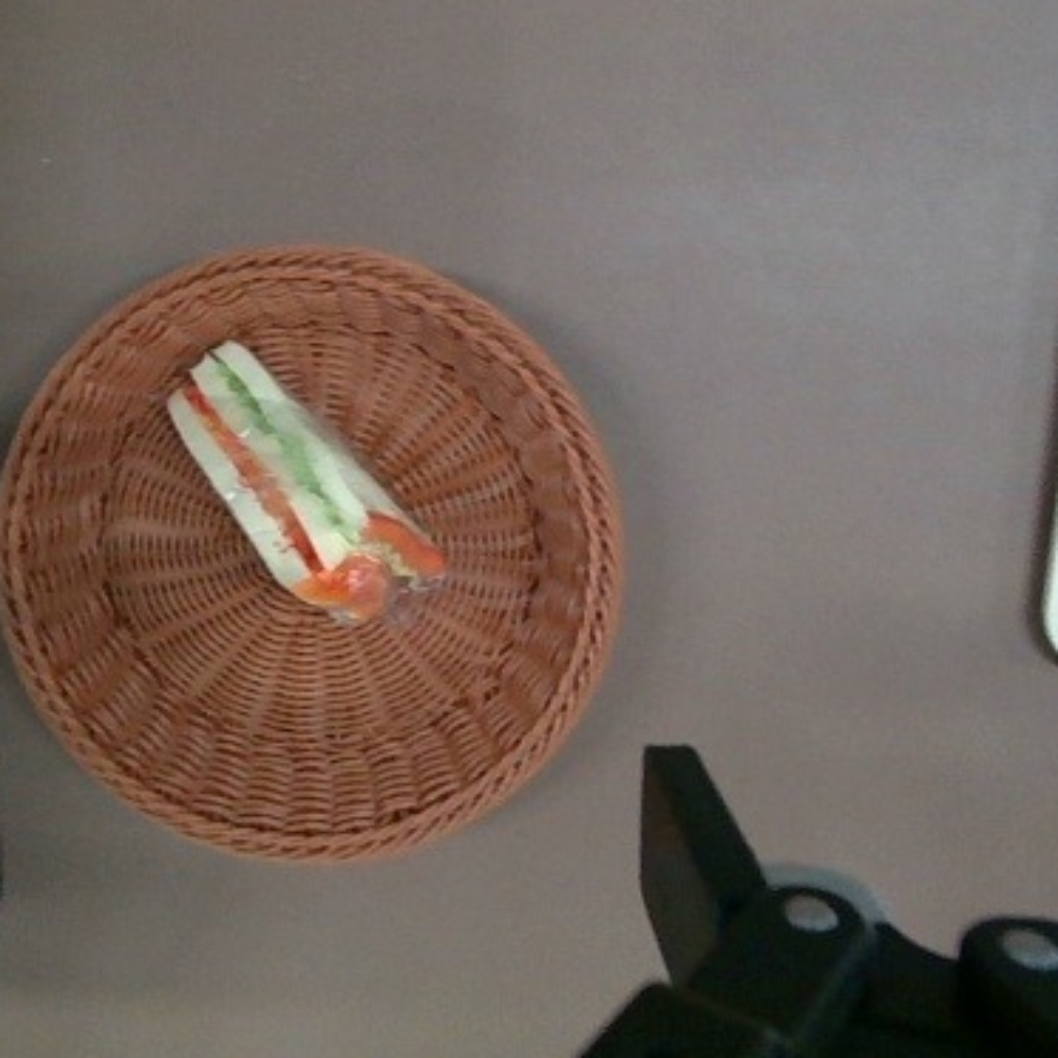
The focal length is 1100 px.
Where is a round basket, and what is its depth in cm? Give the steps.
Position in the image: (97, 633)
Edge pixels: (309, 248), (309, 860)
Span in the image = 860 - 248 = 612 px
Physical span: about 28.9 cm
Depth = focal length * physical span / span in the image = 1100 * 28.9 / 612 = 51.9 cm
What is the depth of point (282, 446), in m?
0.467
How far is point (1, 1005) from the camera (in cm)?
58.8
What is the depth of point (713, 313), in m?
0.556
